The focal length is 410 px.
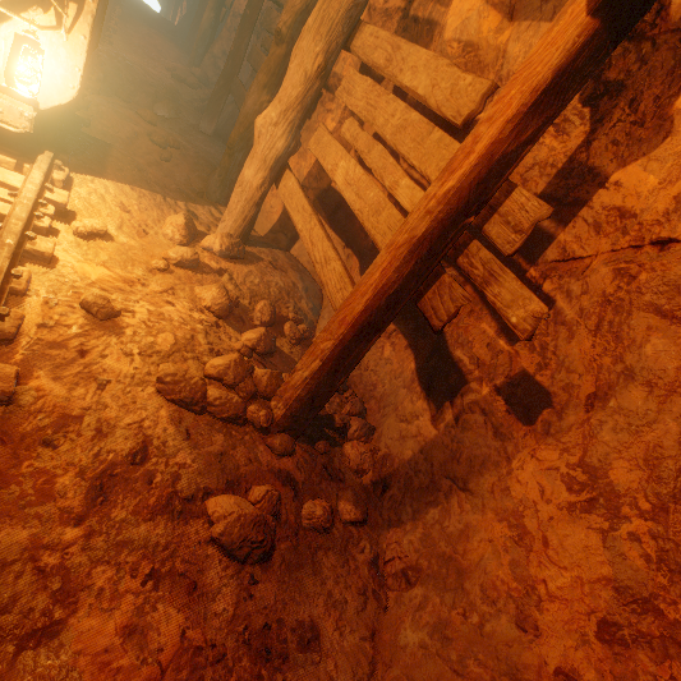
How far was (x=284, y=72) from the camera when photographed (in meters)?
4.60

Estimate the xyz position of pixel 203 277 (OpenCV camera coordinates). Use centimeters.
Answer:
(-129, -58, 379)

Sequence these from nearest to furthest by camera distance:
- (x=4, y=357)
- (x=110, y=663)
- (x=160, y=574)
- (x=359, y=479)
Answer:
(x=110, y=663) < (x=160, y=574) < (x=4, y=357) < (x=359, y=479)

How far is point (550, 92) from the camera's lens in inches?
67.1

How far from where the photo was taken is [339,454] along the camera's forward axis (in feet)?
10.0

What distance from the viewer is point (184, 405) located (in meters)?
2.36

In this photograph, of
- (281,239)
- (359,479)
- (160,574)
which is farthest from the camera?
(281,239)

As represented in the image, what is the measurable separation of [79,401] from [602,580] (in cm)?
253

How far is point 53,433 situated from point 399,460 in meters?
2.06

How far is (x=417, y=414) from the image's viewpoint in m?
2.85

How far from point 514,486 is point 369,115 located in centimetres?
272

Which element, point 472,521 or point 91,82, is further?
point 91,82

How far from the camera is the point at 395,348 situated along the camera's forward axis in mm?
3507

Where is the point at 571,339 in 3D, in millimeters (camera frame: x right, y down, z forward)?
(1156, -1, 2131)

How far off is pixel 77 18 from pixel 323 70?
6.14 feet

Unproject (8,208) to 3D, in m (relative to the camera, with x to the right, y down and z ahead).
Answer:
(-2.36, -0.93, 2.81)

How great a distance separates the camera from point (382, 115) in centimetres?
301

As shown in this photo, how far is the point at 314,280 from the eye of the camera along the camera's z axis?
4733 millimetres

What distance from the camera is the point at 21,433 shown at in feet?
6.22

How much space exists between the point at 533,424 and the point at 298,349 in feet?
7.46

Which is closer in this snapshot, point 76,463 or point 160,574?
point 160,574

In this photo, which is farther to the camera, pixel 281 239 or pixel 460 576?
pixel 281 239

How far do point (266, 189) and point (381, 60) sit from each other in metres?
1.56
